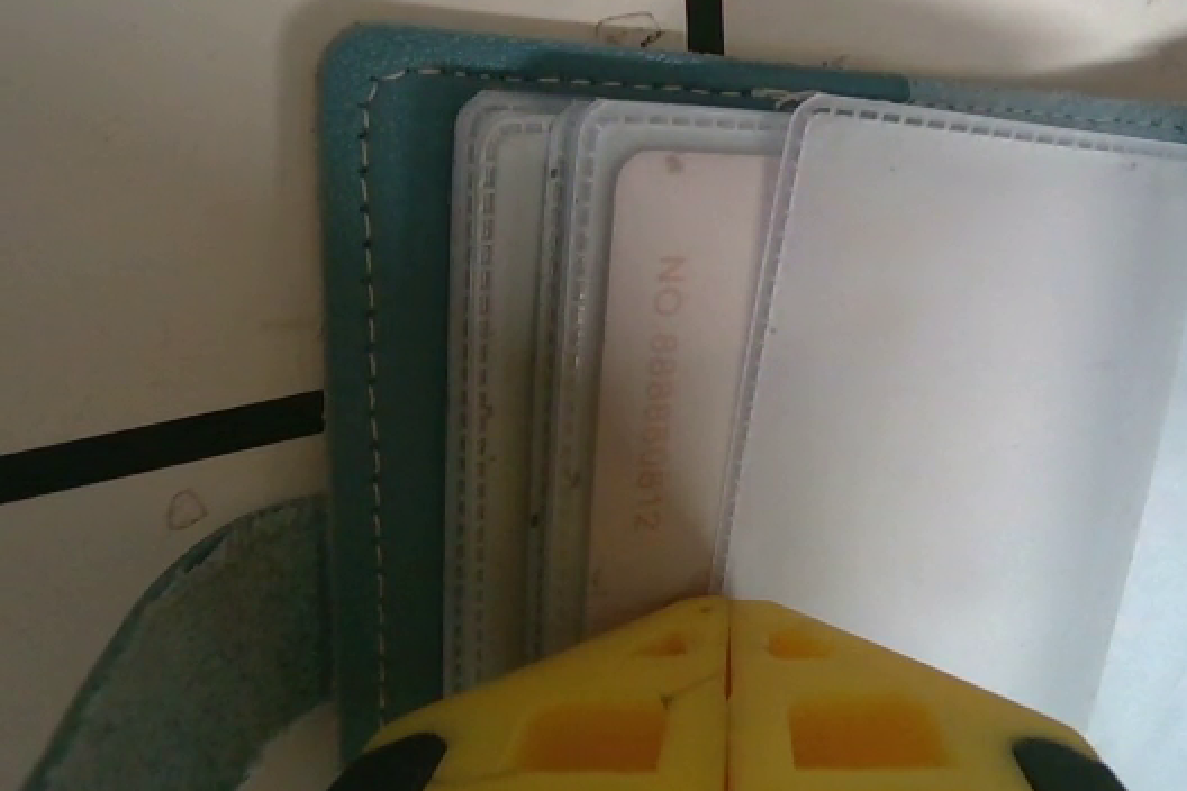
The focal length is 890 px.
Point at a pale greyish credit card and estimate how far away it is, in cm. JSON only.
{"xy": [691, 210], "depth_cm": 7.7}
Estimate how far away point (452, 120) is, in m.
0.074
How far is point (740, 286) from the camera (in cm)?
8.0
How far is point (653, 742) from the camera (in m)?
0.069
